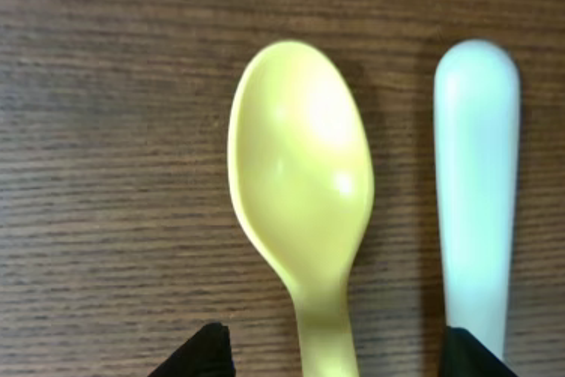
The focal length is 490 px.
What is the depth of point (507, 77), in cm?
11.9
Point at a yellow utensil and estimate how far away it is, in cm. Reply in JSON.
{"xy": [301, 165], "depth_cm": 11.2}
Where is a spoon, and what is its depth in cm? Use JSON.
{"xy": [478, 80], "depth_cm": 11.7}
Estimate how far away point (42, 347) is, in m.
0.115
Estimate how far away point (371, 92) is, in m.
0.124
